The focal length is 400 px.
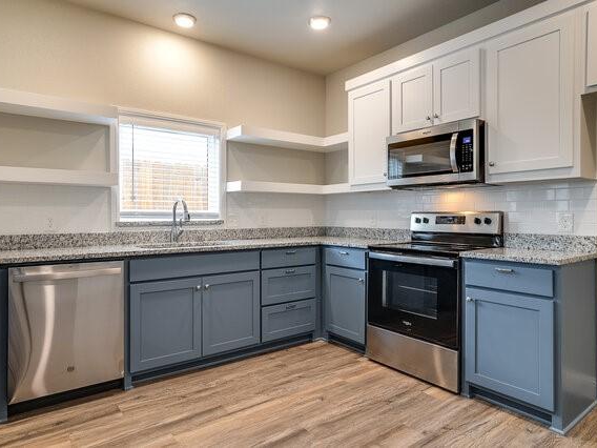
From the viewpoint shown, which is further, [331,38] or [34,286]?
[331,38]

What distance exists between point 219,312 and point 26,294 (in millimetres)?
1262

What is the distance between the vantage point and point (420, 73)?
309cm

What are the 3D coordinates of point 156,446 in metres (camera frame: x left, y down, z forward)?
(0.72, 1.12, 2.00)

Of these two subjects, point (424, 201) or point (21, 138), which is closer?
point (21, 138)

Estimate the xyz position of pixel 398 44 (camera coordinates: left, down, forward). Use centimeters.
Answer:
(-93, -167, 376)

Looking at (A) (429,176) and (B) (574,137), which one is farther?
(A) (429,176)

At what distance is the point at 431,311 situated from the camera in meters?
2.75

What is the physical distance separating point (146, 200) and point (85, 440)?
6.06 ft

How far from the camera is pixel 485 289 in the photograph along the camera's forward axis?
8.09 ft

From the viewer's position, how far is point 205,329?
297 centimetres

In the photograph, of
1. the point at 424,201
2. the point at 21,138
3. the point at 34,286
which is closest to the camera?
the point at 34,286

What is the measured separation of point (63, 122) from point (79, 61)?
490mm

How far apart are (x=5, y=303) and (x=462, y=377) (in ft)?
9.09

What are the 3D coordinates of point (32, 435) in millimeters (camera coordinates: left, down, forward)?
(1402, 1114, 2078)

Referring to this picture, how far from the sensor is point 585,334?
2.40 meters

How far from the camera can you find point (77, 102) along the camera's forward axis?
271 cm

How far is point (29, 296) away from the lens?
2.27 m

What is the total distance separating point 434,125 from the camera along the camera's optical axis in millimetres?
2974

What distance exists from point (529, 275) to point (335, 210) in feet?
7.78

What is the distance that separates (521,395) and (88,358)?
2.59m

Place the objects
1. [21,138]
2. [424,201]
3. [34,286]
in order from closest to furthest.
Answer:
[34,286] < [21,138] < [424,201]

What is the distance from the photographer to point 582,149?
232 cm
